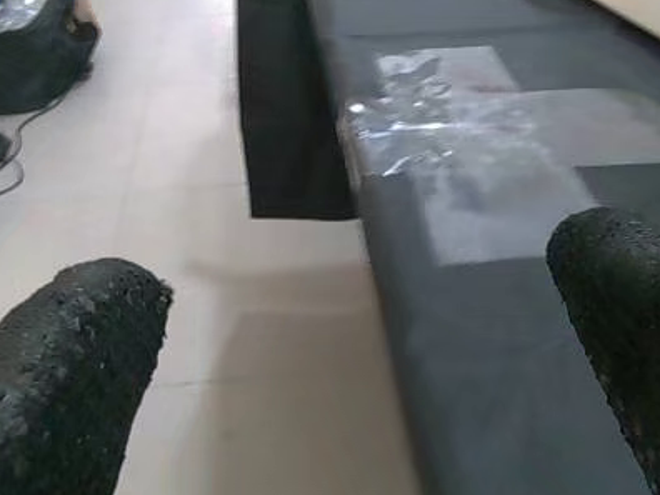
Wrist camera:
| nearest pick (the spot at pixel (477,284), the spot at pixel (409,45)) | The spot at pixel (477,284). |
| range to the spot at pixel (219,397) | 1004 mm. |
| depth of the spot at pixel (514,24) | 345 mm. |
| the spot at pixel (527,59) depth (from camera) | 312 mm. |
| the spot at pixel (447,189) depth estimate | 232 mm. |
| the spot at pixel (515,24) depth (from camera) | 345 mm. |
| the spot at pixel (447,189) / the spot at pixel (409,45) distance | 125 mm. |
